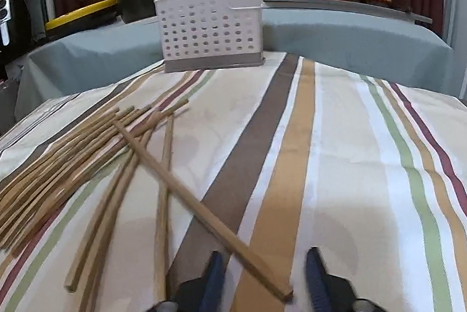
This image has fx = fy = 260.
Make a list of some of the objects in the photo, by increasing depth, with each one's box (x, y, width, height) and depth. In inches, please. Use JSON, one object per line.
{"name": "wooden chopstick", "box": [113, 120, 179, 182], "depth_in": 5.0}
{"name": "wooden chopstick", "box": [153, 116, 21, 186], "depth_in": 5.3}

